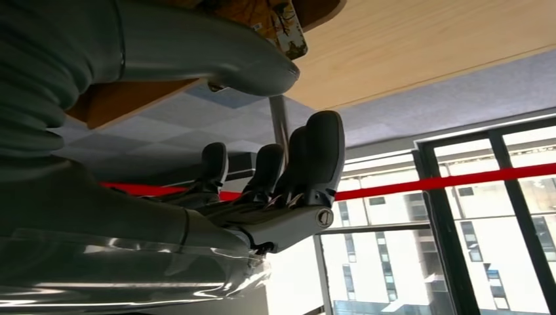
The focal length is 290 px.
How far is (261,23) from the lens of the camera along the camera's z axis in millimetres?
136

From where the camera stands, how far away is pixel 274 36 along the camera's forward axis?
13.5cm

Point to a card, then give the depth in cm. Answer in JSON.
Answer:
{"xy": [281, 21], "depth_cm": 13.1}

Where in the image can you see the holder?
(124, 102)
